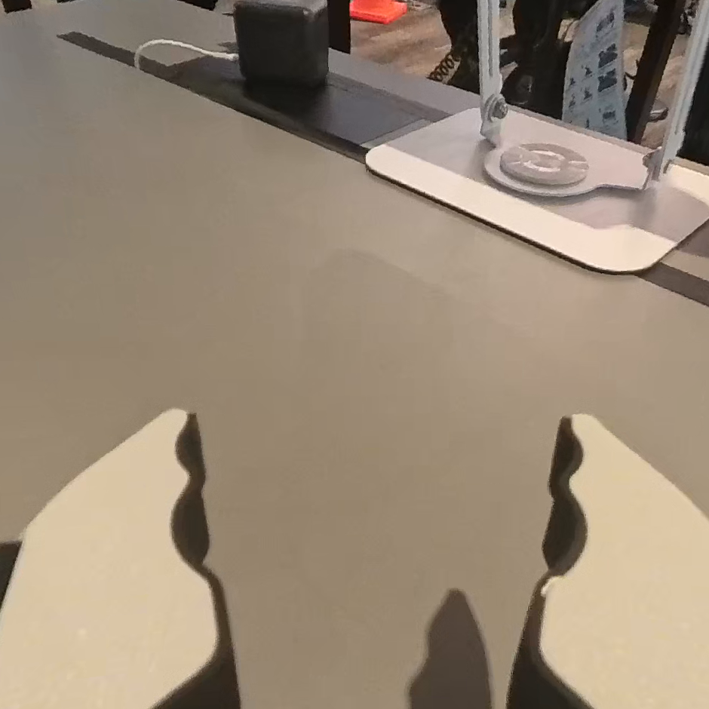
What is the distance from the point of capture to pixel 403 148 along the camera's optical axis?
0.494 meters

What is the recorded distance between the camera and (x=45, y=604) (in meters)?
0.075

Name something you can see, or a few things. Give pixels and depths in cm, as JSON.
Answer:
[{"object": "black charger cube", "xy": [282, 38], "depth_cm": 58.2}, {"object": "bare grey table", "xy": [204, 329], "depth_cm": 32.7}]

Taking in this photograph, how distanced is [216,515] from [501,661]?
0.120 m

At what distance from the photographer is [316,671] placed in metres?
0.184

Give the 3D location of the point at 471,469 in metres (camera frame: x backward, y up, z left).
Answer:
(-0.251, -0.050, -0.050)

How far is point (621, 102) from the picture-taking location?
1.571 metres

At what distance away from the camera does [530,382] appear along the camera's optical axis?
0.964 ft

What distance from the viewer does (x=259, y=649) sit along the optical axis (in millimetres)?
190

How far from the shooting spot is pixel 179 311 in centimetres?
33.9

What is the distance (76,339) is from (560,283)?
0.870 ft

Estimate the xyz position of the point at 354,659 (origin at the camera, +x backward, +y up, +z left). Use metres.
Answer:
(-0.187, -0.101, 0.000)

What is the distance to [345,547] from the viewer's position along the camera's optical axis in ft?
0.726

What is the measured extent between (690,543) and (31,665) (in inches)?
3.52
